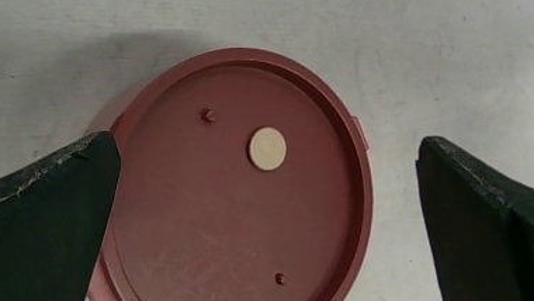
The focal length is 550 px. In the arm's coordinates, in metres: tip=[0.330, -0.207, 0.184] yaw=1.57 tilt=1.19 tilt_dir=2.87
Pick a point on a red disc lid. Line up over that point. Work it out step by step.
Red disc lid: pixel (236, 235)
Spot straight below the gripper: (131, 169)
Error right in the picture ≈ 0.054 m
Error up in the picture ≈ -0.028 m
Picture right, in the arm's axes = (cos(yaw), sin(yaw)) = (cos(1.57), sin(1.57)) = (0.001, 1.000)
Picture up, in the arm's axes = (-sin(yaw), cos(yaw)) = (-1.000, 0.001)
Move = error right × picture right + error up × picture up = 0.054 × (0.001, 1.000) + (-0.028) × (-1.000, 0.001) = (0.028, 0.054) m
Target = tip + move = (0.330, -0.207) + (0.028, 0.054) = (0.358, -0.153) m
Length of the move = √(0.028² + 0.054²) = 0.061 m
Already lined up (within 0.02 m)? 0.061 ≥ 0.02, so no
